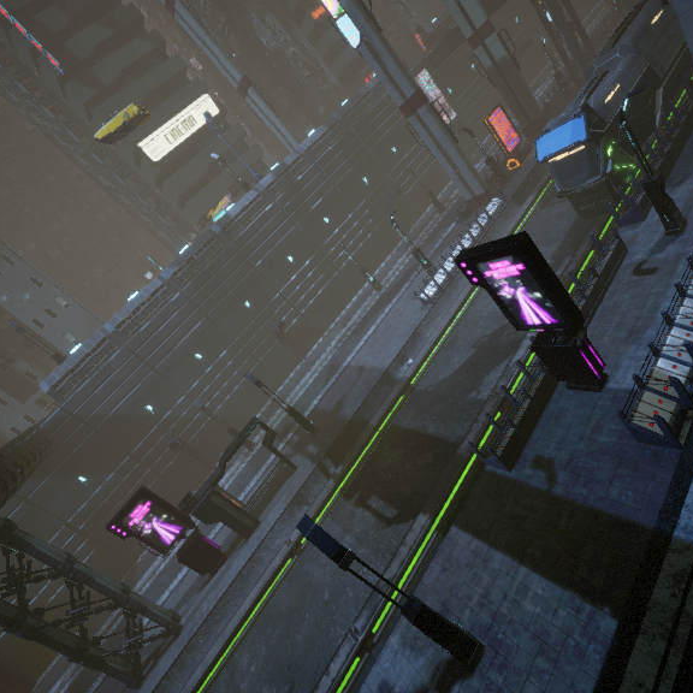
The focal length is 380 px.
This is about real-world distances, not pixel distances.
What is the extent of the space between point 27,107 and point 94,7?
46.7 feet

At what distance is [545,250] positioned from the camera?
22460mm

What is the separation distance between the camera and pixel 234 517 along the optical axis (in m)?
20.6

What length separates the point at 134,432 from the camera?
3027 cm

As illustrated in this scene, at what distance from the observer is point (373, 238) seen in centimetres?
4024

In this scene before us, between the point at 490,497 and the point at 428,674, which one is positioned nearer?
the point at 428,674

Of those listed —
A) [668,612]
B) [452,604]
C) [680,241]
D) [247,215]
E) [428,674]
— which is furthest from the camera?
[247,215]

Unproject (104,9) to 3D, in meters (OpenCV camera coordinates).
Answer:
(-25.93, -36.13, 39.95)

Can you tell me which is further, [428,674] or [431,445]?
[431,445]

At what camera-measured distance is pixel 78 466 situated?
28627 millimetres

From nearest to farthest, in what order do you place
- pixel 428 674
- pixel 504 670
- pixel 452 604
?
pixel 504 670
pixel 428 674
pixel 452 604

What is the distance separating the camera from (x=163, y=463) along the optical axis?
31.0 meters

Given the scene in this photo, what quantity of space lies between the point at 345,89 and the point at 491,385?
51.7m

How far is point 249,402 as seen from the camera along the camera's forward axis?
113ft

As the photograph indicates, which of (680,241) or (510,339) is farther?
(510,339)

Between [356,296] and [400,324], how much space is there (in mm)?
12860

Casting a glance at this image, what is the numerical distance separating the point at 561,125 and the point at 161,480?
3527 cm

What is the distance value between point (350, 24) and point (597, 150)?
18.6 meters

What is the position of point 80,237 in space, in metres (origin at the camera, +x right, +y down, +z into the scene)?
(-42.69, -17.51, 60.76)

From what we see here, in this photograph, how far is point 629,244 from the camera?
53.0ft

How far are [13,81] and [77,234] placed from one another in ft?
83.3

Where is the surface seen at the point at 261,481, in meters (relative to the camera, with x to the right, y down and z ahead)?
(-5.41, 8.57, 24.67)

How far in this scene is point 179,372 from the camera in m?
31.8
